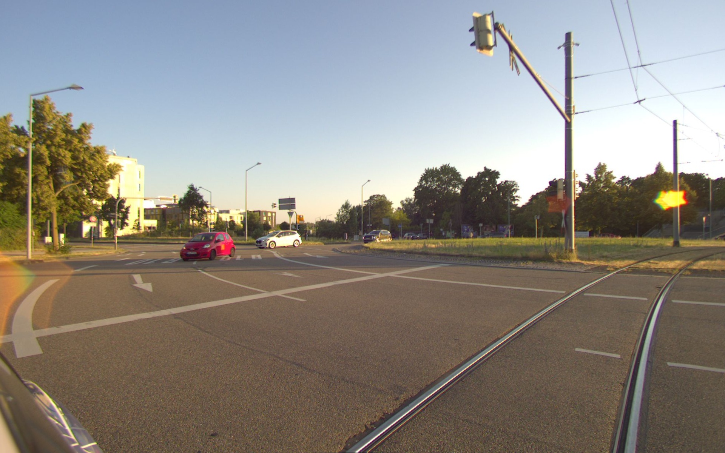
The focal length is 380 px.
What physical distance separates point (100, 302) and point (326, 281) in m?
5.03

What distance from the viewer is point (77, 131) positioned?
2690 cm

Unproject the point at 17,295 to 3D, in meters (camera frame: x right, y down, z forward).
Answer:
(-7.84, 1.58, 8.70)

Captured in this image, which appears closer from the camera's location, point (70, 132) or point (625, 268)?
point (625, 268)

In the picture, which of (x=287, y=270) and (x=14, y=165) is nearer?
(x=287, y=270)

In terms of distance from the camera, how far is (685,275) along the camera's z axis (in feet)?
32.1

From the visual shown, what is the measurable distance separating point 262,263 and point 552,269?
11.4m

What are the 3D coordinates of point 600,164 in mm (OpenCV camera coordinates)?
(42941, -10403, 66236)

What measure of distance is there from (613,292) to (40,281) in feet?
50.3

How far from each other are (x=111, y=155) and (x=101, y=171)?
3.21 metres

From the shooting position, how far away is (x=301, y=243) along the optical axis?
35260mm

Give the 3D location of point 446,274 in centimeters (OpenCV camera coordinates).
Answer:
(263, 141, 1111)

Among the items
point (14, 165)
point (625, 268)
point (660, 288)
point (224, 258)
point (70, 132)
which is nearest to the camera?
point (660, 288)

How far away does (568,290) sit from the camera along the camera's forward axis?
794cm

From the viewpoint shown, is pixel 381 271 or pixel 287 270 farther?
pixel 287 270

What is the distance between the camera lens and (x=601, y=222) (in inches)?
2486

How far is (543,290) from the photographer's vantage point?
8.02 m

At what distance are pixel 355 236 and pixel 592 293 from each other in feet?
220

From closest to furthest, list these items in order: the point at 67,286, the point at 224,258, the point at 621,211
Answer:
the point at 67,286 < the point at 224,258 < the point at 621,211

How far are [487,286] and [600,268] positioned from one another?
5.53 m

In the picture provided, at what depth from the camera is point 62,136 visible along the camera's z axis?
24.8 m

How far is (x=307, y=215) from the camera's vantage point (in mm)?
65611

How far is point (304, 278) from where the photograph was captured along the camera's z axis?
10.8 m
